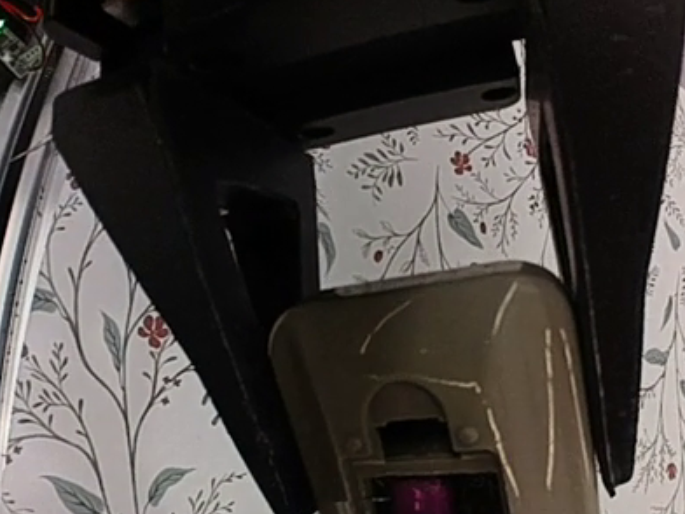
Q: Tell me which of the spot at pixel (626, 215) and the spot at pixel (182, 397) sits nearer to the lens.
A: the spot at pixel (626, 215)
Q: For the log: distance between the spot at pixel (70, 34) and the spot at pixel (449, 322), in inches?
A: roughly 3.1 inches
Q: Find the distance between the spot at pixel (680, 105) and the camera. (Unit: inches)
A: roughly 23.1 inches
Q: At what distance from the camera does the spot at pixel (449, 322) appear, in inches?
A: roughly 3.0 inches
